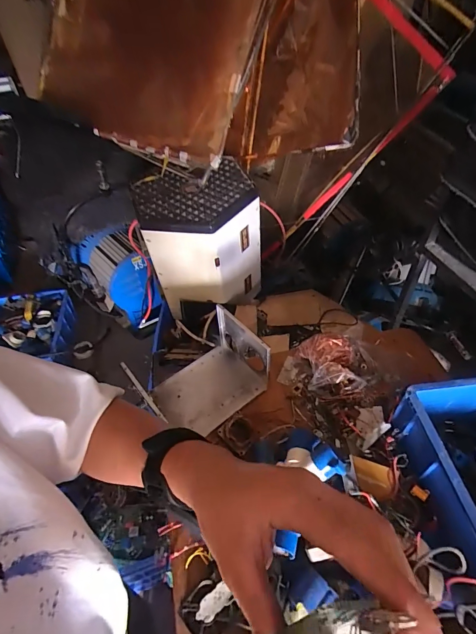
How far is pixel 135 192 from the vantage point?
1.293m

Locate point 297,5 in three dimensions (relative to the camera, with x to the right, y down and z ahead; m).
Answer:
(0.240, -1.267, 1.394)

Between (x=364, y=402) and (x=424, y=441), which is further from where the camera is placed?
(x=364, y=402)

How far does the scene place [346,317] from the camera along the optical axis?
1480 mm

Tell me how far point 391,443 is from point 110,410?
640 mm

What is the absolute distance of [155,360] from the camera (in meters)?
1.411

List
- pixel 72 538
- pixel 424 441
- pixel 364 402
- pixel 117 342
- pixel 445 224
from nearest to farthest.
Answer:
1. pixel 72 538
2. pixel 424 441
3. pixel 364 402
4. pixel 445 224
5. pixel 117 342

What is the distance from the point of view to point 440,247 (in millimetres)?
1083

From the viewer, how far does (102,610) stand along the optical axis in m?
0.347

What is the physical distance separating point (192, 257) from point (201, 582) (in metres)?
0.986

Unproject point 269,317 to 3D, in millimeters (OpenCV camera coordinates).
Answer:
(139, 3, 1525)

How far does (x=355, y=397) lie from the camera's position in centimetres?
88.3

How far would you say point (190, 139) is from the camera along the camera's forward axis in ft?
3.970

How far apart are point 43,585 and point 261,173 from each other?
68.60 inches

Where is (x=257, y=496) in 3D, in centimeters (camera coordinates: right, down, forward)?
(1.2, 10.5, 20.0)

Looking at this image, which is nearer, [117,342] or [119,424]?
[119,424]

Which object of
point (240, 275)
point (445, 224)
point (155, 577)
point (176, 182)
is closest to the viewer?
point (445, 224)

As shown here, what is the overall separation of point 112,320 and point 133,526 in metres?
1.241

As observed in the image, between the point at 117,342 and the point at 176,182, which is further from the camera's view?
the point at 117,342

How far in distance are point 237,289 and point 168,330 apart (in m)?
0.459

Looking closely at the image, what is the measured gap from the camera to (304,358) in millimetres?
998

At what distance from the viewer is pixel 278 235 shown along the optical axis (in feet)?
5.665

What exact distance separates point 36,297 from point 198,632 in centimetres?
183.6
